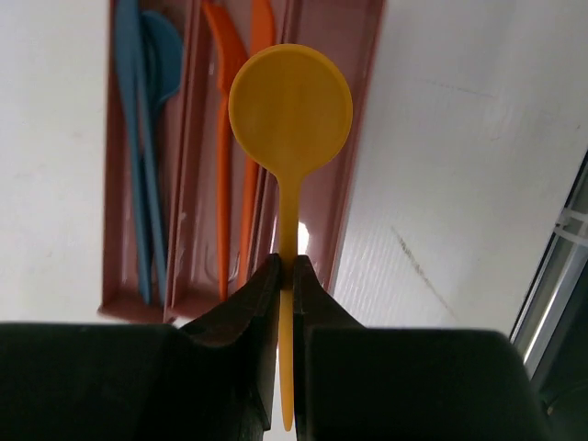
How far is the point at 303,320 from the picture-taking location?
0.08m

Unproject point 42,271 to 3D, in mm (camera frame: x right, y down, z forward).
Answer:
(-191, 39, 262)

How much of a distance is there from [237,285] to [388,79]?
15.4cm

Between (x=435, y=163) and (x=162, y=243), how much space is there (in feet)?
0.56

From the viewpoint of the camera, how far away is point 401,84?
0.637ft

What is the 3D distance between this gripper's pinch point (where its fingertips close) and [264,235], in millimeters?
76

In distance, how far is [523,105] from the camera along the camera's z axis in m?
0.19

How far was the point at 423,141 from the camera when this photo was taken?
0.20m

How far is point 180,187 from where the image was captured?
0.21 meters

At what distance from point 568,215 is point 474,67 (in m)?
0.10

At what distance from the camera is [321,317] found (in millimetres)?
83

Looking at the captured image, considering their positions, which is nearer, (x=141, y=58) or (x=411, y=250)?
(x=141, y=58)

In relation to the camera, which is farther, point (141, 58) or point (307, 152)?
point (141, 58)

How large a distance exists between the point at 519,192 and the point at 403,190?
0.207 feet

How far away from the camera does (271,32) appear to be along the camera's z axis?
191mm

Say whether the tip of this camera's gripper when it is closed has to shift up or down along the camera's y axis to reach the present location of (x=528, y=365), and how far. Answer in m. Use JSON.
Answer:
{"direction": "down", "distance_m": 0.073}

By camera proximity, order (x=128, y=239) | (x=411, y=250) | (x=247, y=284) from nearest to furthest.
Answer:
(x=247, y=284), (x=411, y=250), (x=128, y=239)

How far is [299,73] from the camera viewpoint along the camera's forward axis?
120 mm

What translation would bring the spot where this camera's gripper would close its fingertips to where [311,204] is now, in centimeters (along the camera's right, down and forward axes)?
(1.2, -2.7, 6.6)

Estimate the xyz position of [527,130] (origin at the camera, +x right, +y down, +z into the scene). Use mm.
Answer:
(120, -47, 190)

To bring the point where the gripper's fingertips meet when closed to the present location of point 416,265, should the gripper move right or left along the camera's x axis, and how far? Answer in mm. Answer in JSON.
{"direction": "right", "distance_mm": 75}

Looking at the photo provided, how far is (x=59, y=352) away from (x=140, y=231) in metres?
0.21

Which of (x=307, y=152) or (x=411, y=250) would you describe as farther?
(x=411, y=250)

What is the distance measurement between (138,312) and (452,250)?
0.665ft

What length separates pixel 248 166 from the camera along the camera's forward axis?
0.696ft

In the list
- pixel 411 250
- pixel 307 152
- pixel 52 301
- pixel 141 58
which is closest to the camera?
pixel 307 152

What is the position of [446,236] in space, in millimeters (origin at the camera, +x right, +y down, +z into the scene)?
(84, 11, 211)
